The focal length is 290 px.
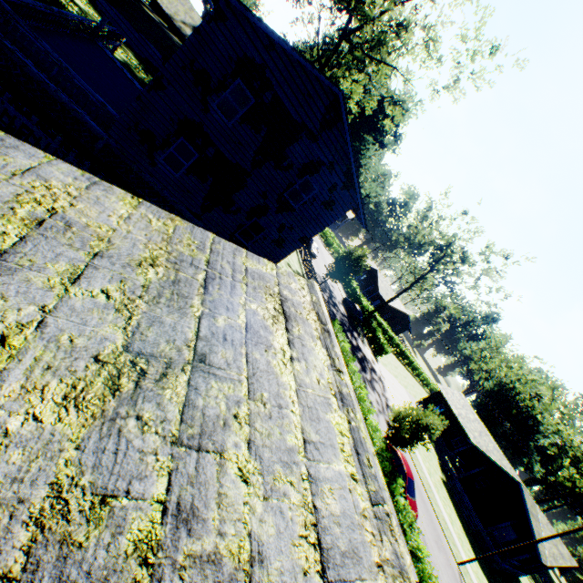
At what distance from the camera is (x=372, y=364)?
36219mm

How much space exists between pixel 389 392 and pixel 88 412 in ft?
126

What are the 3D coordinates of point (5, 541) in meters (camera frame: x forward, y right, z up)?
(0.85, -0.84, -0.73)

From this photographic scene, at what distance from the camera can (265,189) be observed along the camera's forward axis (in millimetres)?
15031

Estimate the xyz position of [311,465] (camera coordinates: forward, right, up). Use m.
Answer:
(1.63, 0.11, -0.97)

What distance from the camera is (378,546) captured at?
1.49 m

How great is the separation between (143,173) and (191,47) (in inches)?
219

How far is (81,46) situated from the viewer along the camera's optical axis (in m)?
16.2

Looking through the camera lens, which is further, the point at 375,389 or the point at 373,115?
the point at 373,115

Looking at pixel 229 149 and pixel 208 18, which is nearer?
pixel 208 18

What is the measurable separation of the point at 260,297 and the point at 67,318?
143cm

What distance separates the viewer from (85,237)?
76.0 inches

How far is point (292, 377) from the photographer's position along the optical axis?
6.77ft

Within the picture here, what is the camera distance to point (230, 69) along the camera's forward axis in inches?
471

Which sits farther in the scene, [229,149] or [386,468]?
[386,468]

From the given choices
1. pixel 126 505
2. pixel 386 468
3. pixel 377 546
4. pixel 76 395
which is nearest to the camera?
pixel 126 505

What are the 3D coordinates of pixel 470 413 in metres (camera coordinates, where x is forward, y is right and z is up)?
(44.50, 27.33, -18.56)

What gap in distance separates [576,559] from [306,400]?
122203mm

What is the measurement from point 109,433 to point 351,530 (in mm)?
1251

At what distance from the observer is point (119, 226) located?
2217 millimetres

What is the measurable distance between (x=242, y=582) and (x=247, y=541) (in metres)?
0.12

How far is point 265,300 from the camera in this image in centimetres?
261

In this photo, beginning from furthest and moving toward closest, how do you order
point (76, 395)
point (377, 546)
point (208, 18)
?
point (208, 18)
point (377, 546)
point (76, 395)
